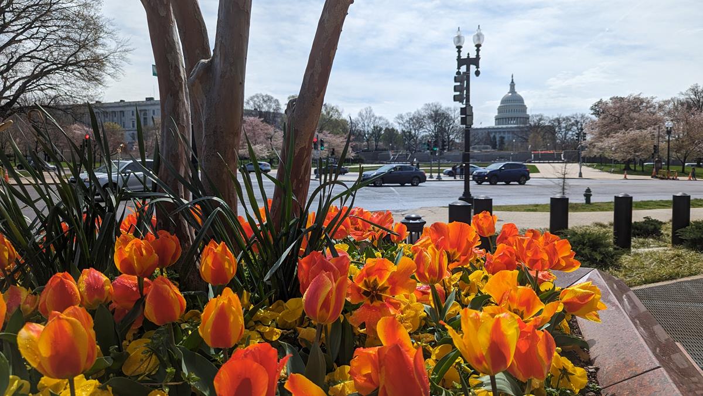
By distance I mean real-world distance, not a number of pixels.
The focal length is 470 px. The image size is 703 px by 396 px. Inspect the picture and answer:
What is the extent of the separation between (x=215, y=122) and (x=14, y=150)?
2.64 ft

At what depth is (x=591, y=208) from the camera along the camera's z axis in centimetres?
1409

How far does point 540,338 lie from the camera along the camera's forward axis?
2.73 ft

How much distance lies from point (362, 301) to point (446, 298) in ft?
1.37

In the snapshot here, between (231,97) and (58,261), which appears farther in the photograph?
(231,97)

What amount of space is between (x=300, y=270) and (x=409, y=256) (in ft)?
2.68

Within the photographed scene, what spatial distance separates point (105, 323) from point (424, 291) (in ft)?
2.93

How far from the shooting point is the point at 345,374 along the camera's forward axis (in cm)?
103

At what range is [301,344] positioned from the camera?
48.8 inches

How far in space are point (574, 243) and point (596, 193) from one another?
18863 mm

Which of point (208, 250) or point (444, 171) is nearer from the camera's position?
point (208, 250)

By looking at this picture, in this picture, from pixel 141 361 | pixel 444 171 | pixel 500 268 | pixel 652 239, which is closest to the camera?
pixel 141 361

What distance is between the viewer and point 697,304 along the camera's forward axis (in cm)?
419

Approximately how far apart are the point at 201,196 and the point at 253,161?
0.21 meters

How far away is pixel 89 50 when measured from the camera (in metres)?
26.6

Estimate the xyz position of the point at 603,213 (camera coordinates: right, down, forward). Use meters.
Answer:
(6.55, 0.40, 12.19)

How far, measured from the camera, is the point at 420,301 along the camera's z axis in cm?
150

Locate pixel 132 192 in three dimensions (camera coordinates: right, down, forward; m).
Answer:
(-0.71, -0.02, 1.53)

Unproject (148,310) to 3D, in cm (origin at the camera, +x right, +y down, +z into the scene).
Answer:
(-42, 23, 97)

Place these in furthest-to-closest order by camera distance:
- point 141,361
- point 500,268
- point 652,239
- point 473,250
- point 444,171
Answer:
point 444,171
point 652,239
point 473,250
point 500,268
point 141,361

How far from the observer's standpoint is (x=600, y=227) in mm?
9023

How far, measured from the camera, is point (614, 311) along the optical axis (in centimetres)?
198
